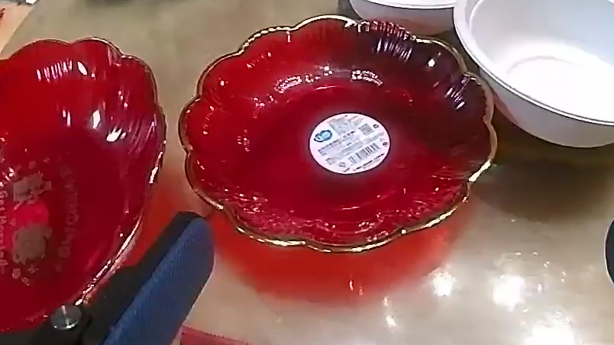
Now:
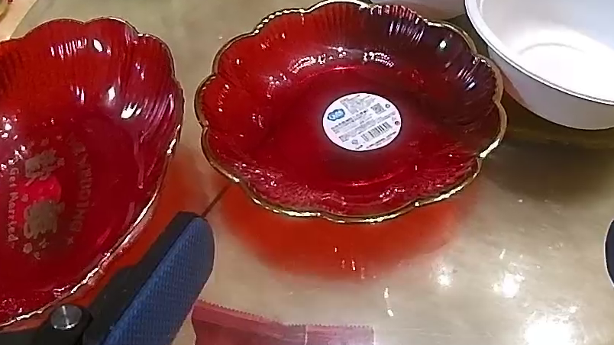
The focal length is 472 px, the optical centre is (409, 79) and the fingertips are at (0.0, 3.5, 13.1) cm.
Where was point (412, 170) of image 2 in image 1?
[401, 194]
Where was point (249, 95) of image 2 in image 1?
[234, 117]
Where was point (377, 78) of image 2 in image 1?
[365, 97]
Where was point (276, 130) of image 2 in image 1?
[262, 153]
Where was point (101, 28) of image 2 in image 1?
[86, 49]
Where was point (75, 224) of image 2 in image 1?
[63, 250]
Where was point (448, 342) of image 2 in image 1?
out of view
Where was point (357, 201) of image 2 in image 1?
[342, 228]
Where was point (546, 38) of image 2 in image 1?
[539, 52]
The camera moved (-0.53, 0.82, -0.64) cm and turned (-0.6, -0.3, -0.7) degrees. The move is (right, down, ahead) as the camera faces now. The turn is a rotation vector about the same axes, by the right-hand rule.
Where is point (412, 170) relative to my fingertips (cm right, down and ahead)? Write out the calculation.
Same point in image 1: (401, 194)
Lens distortion: small
With the camera's turn undone = (401, 194) rotated by (0.6, 0.3, 0.7) degrees = (402, 189)
Parallax in y = 189 - 170 = 19 px
Pixels from centre = 189 - 79 = 110 px
Depth = (focal length * move down - pixels from centre * move ahead) / parallax = (472 * 0.82 - 110 * (-0.64)) / 19 = (387.04 - (-70.4)) / 19 = 457.44 / 19 = 24.1 cm
Right of the camera = (x - centre x) * depth / focal length = (412 - 409) * 24.1 / 472 = 0.2 cm
Down from the camera = (y - centre y) * depth / focal length = (170 - 79) * 24.1 / 472 = 4.6 cm
Offset = (right, down, depth) - fingertips = (0.2, 4.6, 24.1) - (0.0, 3.5, 13.1) = (0.2, 1.1, 11.0) cm
Would closing now pinch that exact spot? no
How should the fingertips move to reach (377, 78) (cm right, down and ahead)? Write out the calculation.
Same point in image 1: (365, 97)
Lens distortion: small
With the camera's turn undone = (365, 97) rotated by (0.6, 0.3, 0.7) degrees = (367, 92)
Parallax in y = 92 - 78 = 14 px
Pixels from centre = 92 - 79 = 13 px
Depth = (focal length * move down - pixels from centre * move ahead) / parallax = (472 * 0.82 - 13 * (-0.64)) / 14 = (387.04 - (-8.32)) / 14 = 395.36 / 14 = 28.2 cm
Right of the camera = (x - centre x) * depth / focal length = (377 - 409) * 28.2 / 472 = -1.9 cm
Down from the camera = (y - centre y) * depth / focal length = (78 - 79) * 28.2 / 472 = -0.1 cm
Offset = (right, down, depth) - fingertips = (-1.9, -0.1, 28.2) - (0.0, 3.5, 13.1) = (-1.9, -3.6, 15.1) cm
Would closing now pinch that exact spot? no
